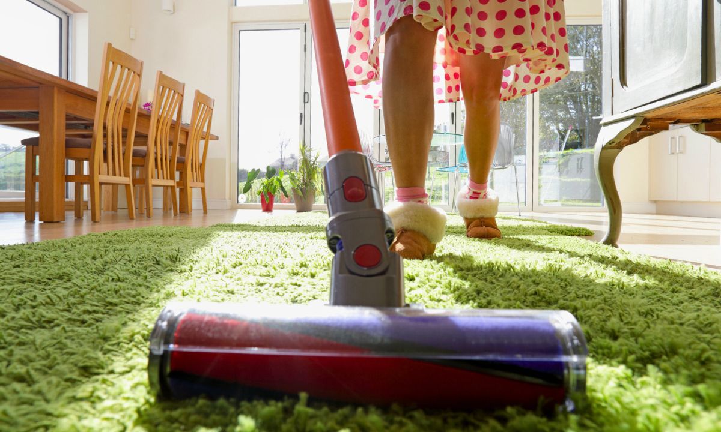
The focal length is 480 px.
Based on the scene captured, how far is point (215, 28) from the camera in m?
5.45

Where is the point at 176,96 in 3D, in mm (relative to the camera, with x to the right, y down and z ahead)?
(-1394, -905, 3627)

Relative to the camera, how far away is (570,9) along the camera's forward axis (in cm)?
518

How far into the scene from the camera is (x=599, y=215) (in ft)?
13.8

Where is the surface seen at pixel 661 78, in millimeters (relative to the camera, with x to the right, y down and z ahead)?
(632, -289, 1004)

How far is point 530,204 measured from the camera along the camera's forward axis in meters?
5.36

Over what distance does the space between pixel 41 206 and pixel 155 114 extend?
1140 mm

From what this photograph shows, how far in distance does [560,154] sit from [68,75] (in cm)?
519

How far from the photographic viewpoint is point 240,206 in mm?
5668

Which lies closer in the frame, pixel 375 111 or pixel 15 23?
pixel 15 23

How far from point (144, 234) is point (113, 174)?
1681mm

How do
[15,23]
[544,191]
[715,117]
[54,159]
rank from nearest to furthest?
[715,117] → [54,159] → [15,23] → [544,191]

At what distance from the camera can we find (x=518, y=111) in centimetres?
532

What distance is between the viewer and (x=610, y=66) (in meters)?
1.26

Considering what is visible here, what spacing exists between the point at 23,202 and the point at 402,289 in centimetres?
457

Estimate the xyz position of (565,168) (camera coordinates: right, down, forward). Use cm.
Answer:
(226, -53, 528)

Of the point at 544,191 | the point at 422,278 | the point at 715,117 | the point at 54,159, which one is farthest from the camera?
the point at 544,191

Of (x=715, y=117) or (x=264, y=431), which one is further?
(x=715, y=117)

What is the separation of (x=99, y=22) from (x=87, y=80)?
2.35 feet

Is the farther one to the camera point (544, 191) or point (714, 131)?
point (544, 191)

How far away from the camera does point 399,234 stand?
89 cm

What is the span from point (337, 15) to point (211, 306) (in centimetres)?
544

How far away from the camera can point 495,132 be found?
4.19ft
